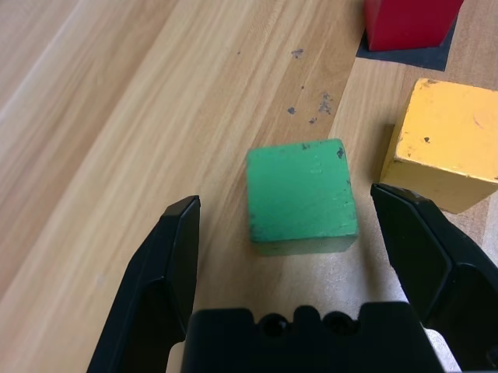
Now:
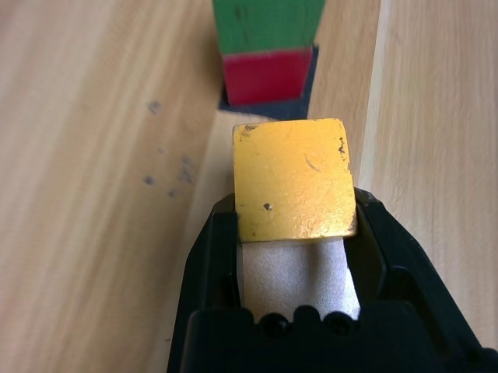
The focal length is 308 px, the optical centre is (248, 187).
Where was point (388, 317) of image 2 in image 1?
on the gripper
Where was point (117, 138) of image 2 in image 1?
[265, 77]
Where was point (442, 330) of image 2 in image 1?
on the gripper
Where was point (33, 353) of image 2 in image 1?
hidden
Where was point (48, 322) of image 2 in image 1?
hidden
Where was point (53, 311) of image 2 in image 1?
hidden
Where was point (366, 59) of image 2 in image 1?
out of view
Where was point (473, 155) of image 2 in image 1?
out of view
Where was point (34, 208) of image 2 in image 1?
[195, 127]
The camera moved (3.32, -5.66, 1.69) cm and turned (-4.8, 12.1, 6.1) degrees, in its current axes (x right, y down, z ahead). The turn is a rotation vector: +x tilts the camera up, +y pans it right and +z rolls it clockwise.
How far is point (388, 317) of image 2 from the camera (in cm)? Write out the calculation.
Match in image 1: it moves with the camera, so can't triangulate
Depth ≈ 5.9 cm
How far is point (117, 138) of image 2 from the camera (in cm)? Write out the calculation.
Match in image 1: (265, 77)
Lens distortion: small
Without the rotation = (265, 77) rotated by (4.8, -12.1, -6.1) degrees = (185, 47)
Disparity in y = 47 − 138 = -91 px
Pixels from centre = 47 − 187 = -140 px
Depth = (focal length × move down − pixels from centre × move ahead) / disparity = (308 × (-5.66) − (-140) × 1.69) / (-91) = (-1743.28 − (-236.6)) / (-91) = -1506.68 / (-91) = 16.6 cm
